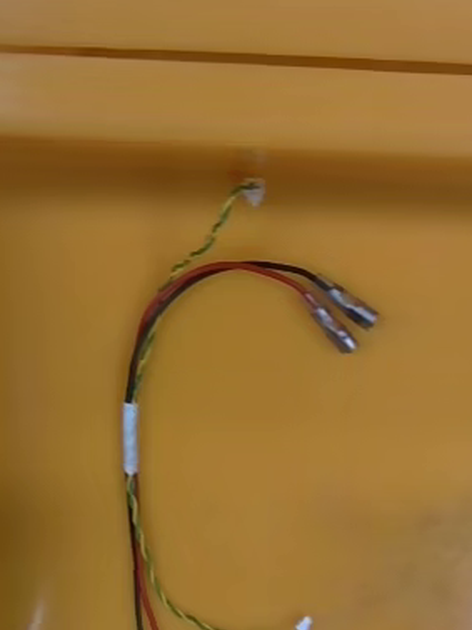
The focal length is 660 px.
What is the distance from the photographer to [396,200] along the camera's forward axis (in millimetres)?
195

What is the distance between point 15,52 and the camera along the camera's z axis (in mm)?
127

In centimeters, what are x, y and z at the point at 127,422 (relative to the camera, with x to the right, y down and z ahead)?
(-3.4, 3.4, 20.6)

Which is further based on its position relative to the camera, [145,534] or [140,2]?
[145,534]

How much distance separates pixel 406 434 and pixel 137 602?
0.355 ft

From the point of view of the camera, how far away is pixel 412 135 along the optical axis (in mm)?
130

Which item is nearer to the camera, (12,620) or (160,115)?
(160,115)

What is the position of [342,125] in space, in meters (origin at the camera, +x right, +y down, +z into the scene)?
(0.021, -0.036, 0.130)

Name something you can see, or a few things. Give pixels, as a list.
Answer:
- cable (130, 457)

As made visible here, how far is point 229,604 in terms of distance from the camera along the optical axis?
22.2cm

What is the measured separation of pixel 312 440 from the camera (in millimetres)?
210

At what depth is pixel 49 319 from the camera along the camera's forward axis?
201mm

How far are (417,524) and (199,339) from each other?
0.316ft

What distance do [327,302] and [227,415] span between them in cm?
4.8

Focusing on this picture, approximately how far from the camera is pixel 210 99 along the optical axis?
0.13 m

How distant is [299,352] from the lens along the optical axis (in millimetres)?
204

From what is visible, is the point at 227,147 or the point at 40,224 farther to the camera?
the point at 40,224

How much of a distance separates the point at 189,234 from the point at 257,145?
68 mm
